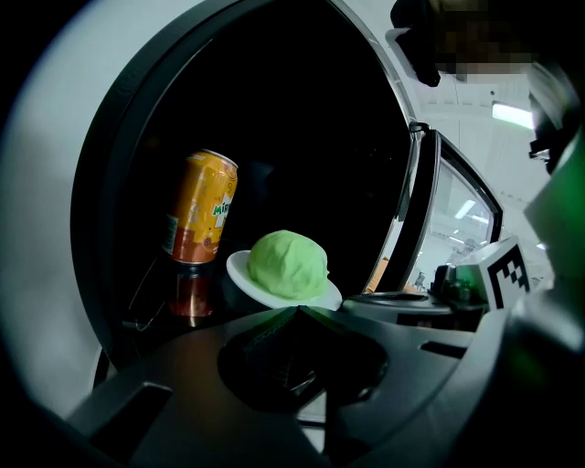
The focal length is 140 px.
In this image, is the surface at [396, 295] over 320 mm away from the camera? (Y/N) Answer: N.
